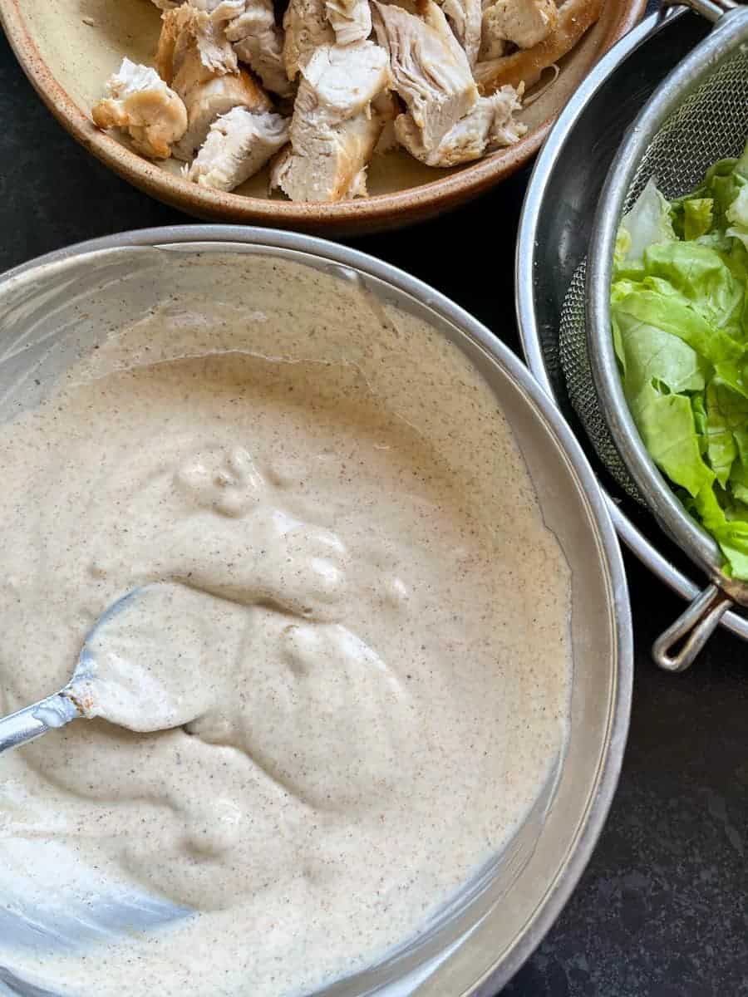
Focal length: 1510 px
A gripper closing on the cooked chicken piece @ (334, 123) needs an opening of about 3.1 centimeters.
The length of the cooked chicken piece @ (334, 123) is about 5.8 centimeters.
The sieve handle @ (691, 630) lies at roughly 48.9 centimeters from the camera.
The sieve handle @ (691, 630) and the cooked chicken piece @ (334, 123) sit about 21.6 centimeters from each other.
